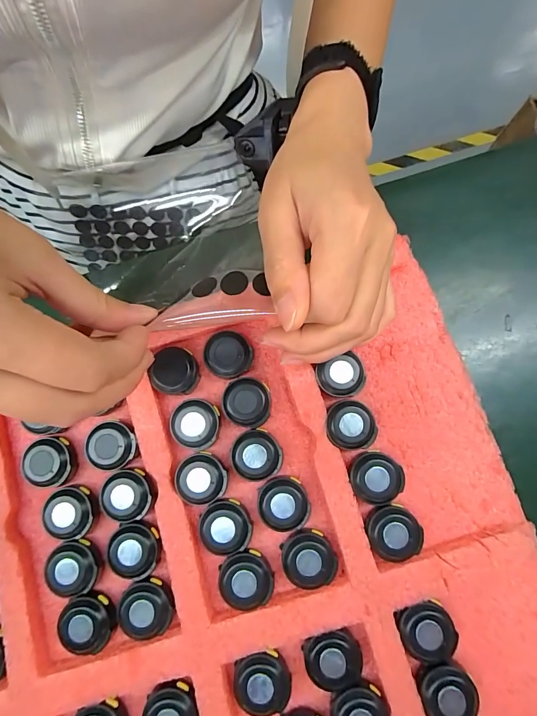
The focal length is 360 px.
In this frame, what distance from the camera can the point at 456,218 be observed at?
0.26 m

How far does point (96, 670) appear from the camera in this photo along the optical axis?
200 mm

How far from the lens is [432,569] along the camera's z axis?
0.20 meters

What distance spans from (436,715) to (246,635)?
4.14 inches

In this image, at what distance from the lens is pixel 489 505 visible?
215 millimetres

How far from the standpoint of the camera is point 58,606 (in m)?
0.22

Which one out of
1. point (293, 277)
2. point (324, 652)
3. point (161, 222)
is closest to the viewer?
point (293, 277)

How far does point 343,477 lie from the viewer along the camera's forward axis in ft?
0.69

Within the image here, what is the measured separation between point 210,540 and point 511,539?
0.17m

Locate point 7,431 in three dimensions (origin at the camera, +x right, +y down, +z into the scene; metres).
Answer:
(-0.166, 0.046, 0.230)

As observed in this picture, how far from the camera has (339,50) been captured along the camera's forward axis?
21.5 centimetres

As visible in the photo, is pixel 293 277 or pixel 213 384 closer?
pixel 293 277

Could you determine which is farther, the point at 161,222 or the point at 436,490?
the point at 161,222

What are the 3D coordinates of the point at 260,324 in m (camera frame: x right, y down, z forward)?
(-0.005, -0.022, 0.239)

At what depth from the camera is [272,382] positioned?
234mm

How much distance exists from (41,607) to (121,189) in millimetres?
311

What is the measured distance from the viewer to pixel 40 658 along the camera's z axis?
0.20 metres

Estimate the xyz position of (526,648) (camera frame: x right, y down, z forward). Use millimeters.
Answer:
(143, 161, 201)

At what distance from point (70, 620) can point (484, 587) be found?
0.23m

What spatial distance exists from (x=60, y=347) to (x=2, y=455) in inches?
5.81

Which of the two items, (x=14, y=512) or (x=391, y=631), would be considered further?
(x=14, y=512)

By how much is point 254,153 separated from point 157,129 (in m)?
0.08

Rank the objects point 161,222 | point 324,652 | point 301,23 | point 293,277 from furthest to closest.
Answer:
point 161,222 > point 301,23 > point 324,652 > point 293,277
